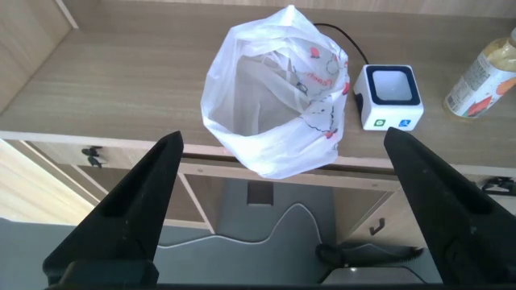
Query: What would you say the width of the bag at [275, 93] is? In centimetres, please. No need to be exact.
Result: 27
